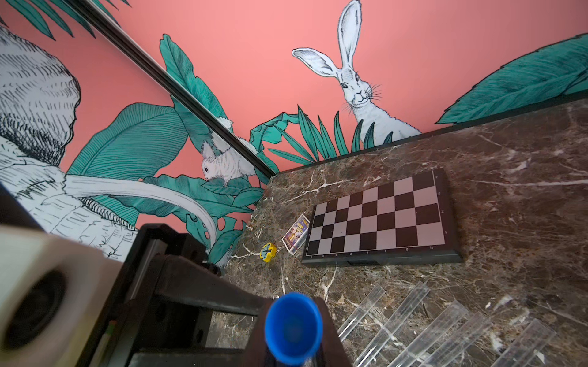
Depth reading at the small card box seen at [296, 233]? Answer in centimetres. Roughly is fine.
53 cm
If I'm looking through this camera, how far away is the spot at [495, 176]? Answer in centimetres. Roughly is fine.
31 cm
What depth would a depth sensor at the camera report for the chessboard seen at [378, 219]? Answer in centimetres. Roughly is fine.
37 cm
